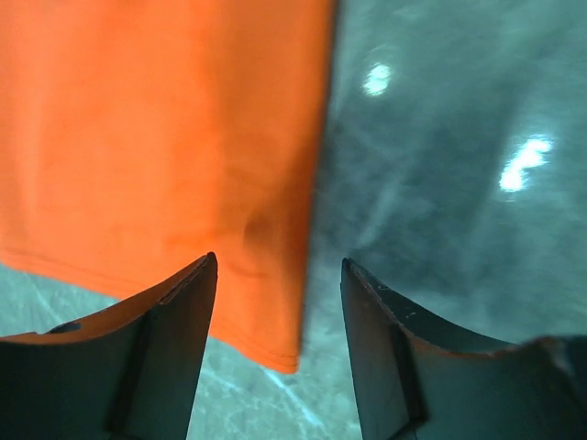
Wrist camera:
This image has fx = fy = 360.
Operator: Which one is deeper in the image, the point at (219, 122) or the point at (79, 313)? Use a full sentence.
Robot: Comparing the point at (79, 313) with the point at (219, 122), the object at greater depth is the point at (79, 313).
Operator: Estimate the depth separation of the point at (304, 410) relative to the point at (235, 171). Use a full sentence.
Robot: Relative to the point at (235, 171), the point at (304, 410) is further back by 0.047 metres.
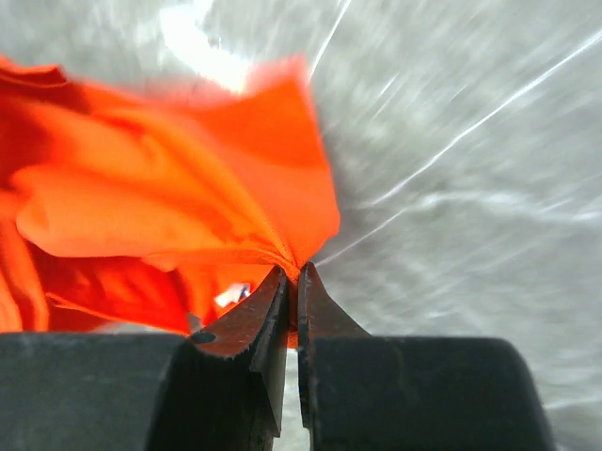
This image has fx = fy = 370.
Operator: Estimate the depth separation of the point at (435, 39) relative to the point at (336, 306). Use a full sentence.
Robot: Relative to the point at (336, 306), the point at (435, 39) is further back by 0.215 metres.
